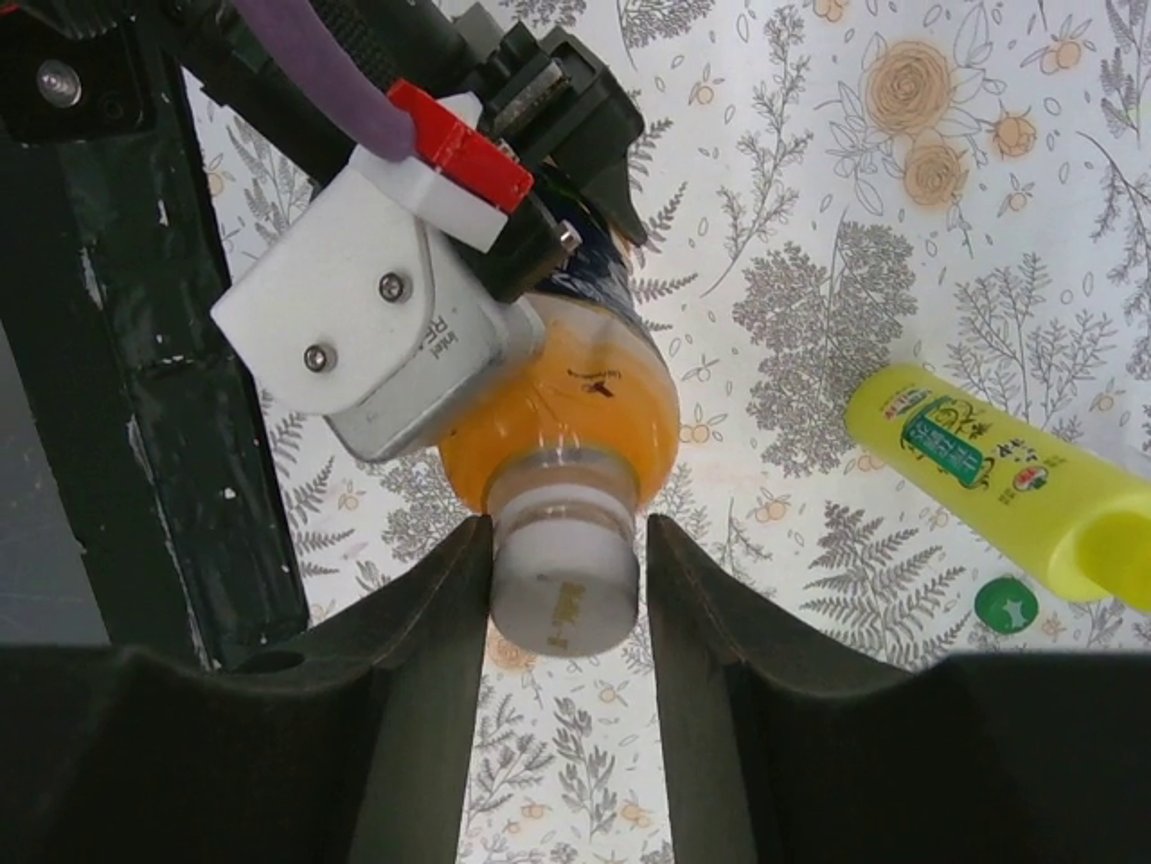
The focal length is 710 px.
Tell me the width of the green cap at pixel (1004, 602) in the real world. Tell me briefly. Close to 3.1 centimeters.
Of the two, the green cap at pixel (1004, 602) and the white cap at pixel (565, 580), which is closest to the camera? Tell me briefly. The white cap.
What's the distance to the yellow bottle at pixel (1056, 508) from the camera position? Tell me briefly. It's roughly 21.3 centimeters from the lens.
